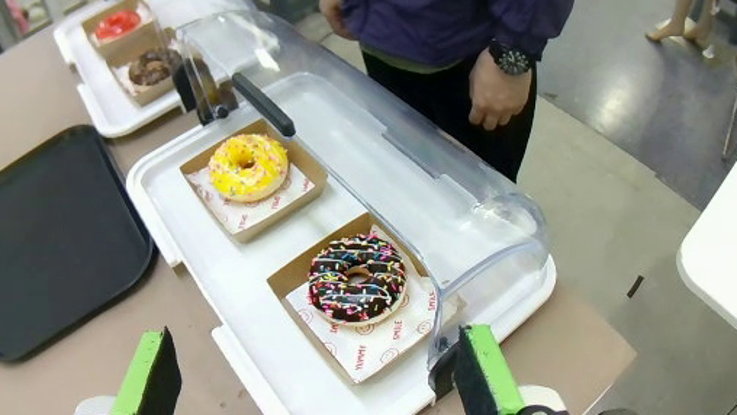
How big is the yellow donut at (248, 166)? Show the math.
True span ≈ 9.5 cm
Opposite edges: (209, 169), (287, 169)
Span in the image = 287 − 209 = 78 px
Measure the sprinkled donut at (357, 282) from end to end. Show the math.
True span ≈ 9.0 cm
Opposite edges: (309, 280), (405, 280)
Span in the image = 405 − 309 = 96 px
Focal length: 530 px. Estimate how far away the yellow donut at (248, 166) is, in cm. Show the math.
Depth = focal length × true span / span in the image = 530 × 9.5 / 78 = 64.6 cm
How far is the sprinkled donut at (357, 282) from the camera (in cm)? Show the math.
Depth = focal length × true span / span in the image = 530 × 9.0 / 96 = 49.7 cm
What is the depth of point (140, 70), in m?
0.78
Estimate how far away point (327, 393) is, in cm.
44.9
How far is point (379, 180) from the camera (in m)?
0.61
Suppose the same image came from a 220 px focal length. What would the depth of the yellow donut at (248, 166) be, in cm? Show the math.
Depth = focal length × true span / span in the image = 220 × 9.5 / 78 = 26.8 cm
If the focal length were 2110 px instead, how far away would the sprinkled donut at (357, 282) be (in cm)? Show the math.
Depth = focal length × true span / span in the image = 2110 × 9.0 / 96 = 197.8 cm
